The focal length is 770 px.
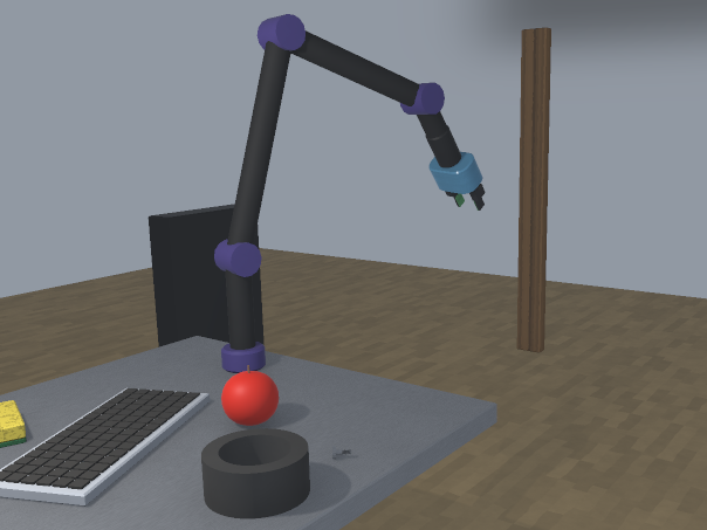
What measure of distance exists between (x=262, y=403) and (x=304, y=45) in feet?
1.829

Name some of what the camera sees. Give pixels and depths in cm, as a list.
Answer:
- keyboard (95, 448): 88.9 cm

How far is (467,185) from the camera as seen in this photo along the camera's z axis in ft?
4.537

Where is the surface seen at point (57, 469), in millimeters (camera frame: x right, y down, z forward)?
(-322, 223, 837)

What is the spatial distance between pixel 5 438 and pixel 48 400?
0.159 m

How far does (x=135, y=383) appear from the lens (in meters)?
1.162

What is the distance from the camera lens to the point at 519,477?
2473mm

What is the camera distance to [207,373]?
3.924ft

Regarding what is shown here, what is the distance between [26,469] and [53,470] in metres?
0.032

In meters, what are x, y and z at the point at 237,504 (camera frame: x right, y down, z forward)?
(-0.114, 0.236, 0.753)

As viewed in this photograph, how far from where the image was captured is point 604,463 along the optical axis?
8.377 ft

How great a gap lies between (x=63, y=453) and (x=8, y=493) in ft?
0.266

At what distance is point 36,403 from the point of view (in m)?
1.091

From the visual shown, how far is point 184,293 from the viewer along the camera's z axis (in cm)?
218.2

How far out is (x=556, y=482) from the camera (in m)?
2.434
